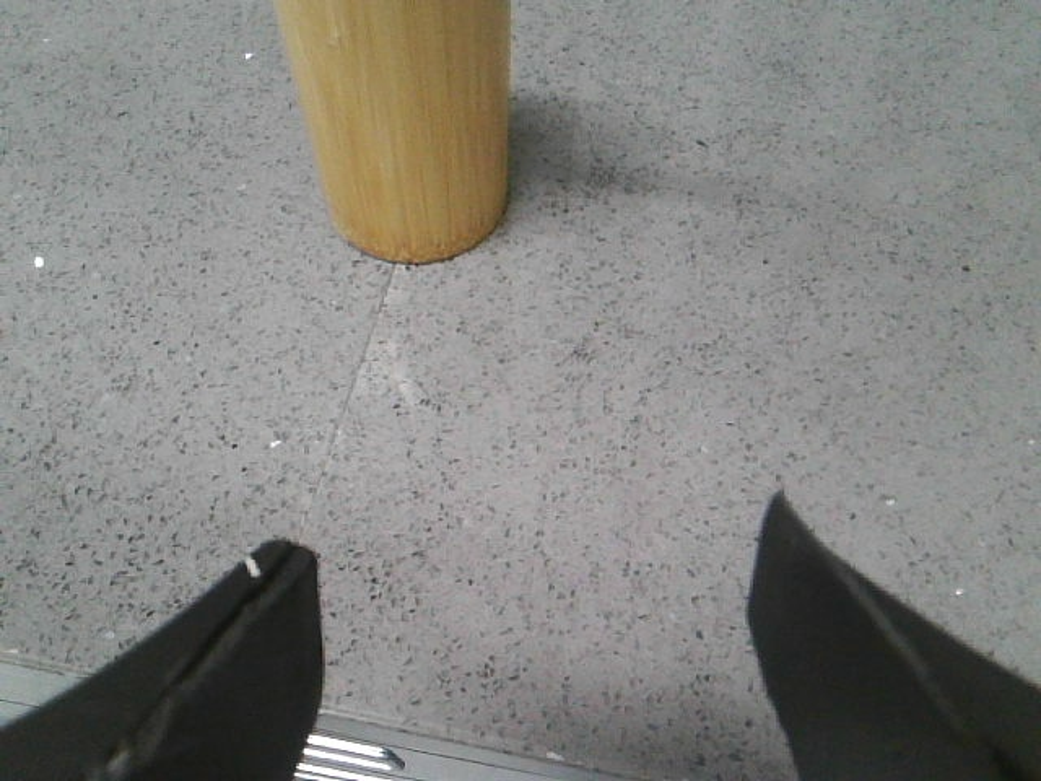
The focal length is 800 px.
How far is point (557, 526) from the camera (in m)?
0.277
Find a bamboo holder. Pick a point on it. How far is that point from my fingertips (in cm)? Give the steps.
Where the fingertips would meet: at (535, 591), depth ≈ 11.7 cm
Bamboo holder: at (402, 80), depth ≈ 26.4 cm
Forward = object depth − fingertip depth = 26.4 − 11.7 = 14.7 cm
Right of the fingertips ≈ -4.0 cm
Down from the fingertips ≈ -12.7 cm
Distance = √(forward² + right² + down²) = √(14.7² + (-4.0)² + (-12.7)²) = 19.8 cm
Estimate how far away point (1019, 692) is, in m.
0.072
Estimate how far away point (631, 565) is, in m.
0.269
